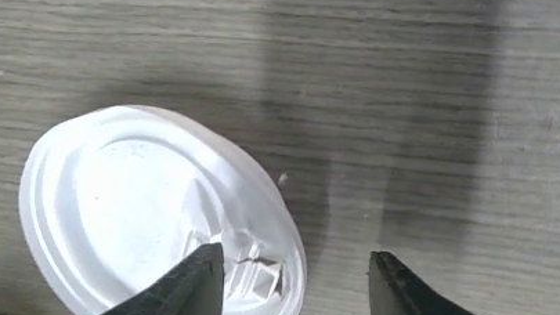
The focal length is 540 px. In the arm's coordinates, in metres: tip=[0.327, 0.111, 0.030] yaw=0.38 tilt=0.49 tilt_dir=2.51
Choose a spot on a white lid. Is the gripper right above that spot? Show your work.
White lid: pixel (127, 187)
Where the gripper would land: (300, 251)
Offset right in the picture ≈ -0.056 m
Offset up in the picture ≈ 0.011 m
Picture right, in the arm's axes = (cos(yaw), sin(yaw)) = (cos(0.38), sin(0.38)) = (0.929, 0.371)
Picture up, in the arm's axes = (-sin(yaw), cos(yaw)) = (-0.371, 0.929)
Move = offset right × picture right + offset up × picture up = -0.056 × (0.929, 0.371) + 0.011 × (-0.371, 0.929) = (-0.056, -0.011) m
New position = tip + move = (0.327, 0.111) + (-0.056, -0.011) = (0.271, 0.100) m
Distance to move = √((-0.056)² + (-0.011)²) = 0.057 m
Lined up (within 0.02 m)? 0.057 ≥ 0.02, so no
